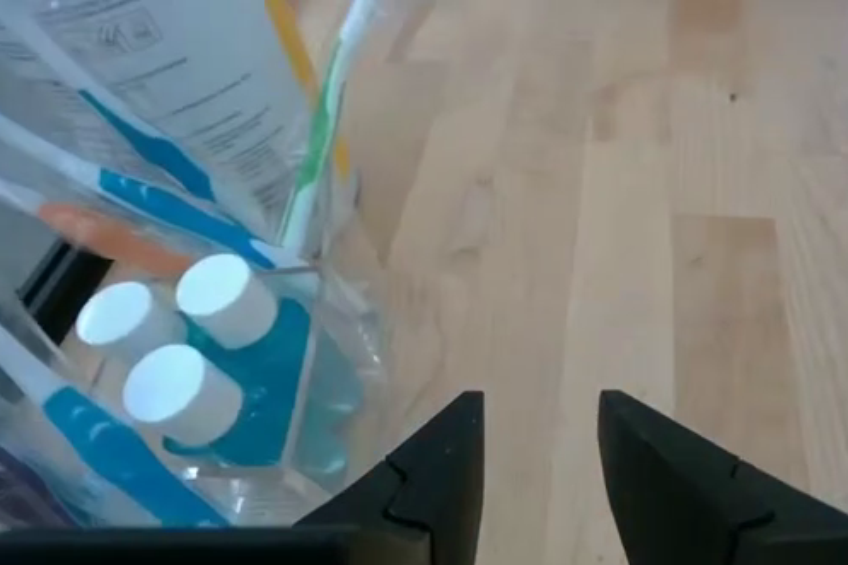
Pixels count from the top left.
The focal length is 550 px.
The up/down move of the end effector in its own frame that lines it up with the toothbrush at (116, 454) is 22 mm down.
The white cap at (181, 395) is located 93 mm from the end effector's fingertips.
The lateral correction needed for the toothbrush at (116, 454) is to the left.
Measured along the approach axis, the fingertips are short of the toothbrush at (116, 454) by 15 mm.
